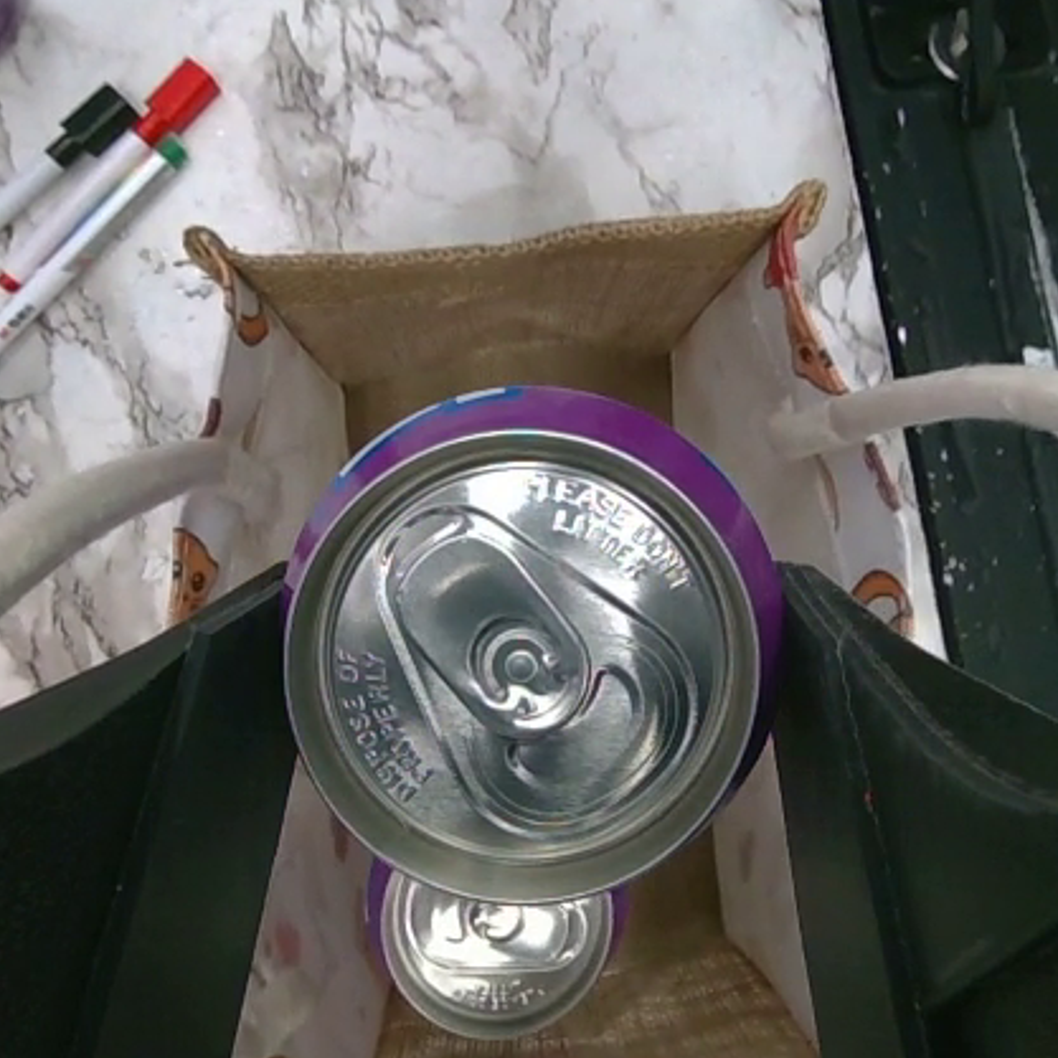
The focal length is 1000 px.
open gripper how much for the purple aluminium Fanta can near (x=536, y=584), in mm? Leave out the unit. 57
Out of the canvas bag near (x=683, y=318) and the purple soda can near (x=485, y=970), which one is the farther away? canvas bag
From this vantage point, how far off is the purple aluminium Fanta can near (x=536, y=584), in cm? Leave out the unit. 11.3
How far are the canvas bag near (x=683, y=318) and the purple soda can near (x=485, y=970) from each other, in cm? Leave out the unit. 18.4
